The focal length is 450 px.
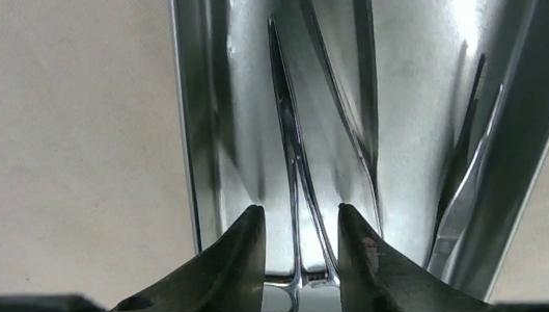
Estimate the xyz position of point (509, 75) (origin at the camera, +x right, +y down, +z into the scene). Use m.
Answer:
(0.067, -0.023, 0.123)

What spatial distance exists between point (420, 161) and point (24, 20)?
123mm

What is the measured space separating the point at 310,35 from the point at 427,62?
0.034m

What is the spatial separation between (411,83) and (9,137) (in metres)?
0.127

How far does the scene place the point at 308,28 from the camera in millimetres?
122

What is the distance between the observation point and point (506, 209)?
143 millimetres

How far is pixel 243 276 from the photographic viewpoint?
9.5 centimetres

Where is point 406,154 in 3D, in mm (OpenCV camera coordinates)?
(42, 0, 140)

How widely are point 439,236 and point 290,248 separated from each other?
0.054 metres

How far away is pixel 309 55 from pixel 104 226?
3.87 inches

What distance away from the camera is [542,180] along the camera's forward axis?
13.9 cm

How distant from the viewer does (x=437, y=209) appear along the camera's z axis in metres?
0.150

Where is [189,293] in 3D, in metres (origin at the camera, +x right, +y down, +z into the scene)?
(-0.015, 0.024, 0.080)

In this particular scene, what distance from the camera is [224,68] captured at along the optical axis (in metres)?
0.130

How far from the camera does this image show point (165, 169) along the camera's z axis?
0.494ft

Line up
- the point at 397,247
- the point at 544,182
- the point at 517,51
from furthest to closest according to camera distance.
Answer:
the point at 397,247 → the point at 544,182 → the point at 517,51

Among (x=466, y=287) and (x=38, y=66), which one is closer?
(x=38, y=66)

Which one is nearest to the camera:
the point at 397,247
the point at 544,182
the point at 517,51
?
the point at 517,51

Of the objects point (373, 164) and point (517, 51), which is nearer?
point (517, 51)

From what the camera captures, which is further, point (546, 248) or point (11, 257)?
point (11, 257)

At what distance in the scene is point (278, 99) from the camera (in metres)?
0.133

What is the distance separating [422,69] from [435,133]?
22 mm

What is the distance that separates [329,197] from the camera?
0.151m
